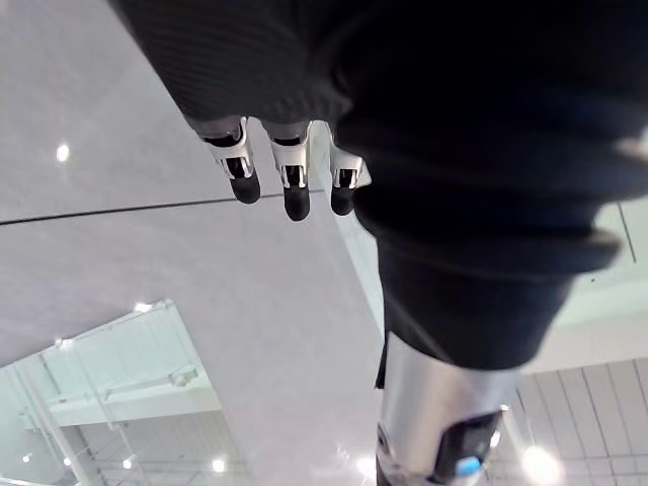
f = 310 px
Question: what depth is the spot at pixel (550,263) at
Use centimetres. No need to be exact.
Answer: About 6 cm from the camera.

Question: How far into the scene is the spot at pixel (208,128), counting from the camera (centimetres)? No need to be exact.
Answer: 10 cm from the camera.

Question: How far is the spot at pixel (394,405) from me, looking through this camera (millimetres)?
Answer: Maybe 93 mm.

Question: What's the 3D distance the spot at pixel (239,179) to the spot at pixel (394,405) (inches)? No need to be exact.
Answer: About 4 in apart.

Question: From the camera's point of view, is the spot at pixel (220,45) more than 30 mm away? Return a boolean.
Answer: true

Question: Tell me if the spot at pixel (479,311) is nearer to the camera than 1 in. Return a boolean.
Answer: false

